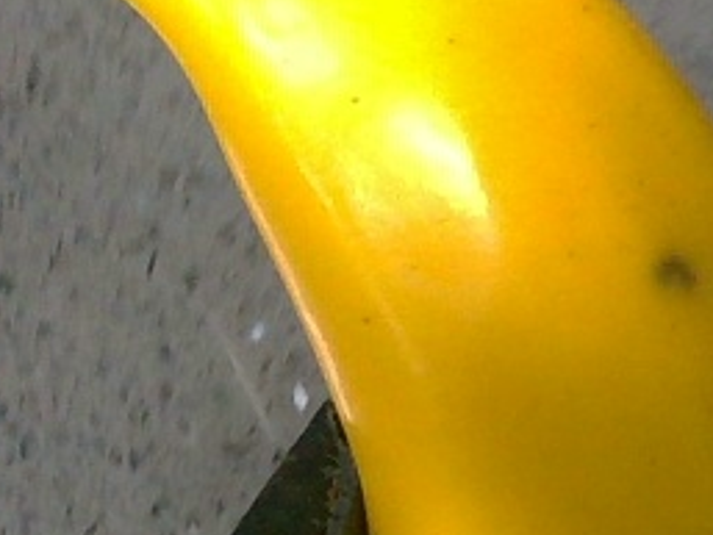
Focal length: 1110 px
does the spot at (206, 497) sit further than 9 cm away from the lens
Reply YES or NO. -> YES.
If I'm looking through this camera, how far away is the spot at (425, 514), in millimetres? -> 74 mm.
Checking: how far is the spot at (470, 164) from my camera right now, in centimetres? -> 7.3 cm.
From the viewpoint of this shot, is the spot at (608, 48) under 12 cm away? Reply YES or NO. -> YES.
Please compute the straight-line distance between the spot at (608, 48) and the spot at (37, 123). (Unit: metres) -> 0.118 m.
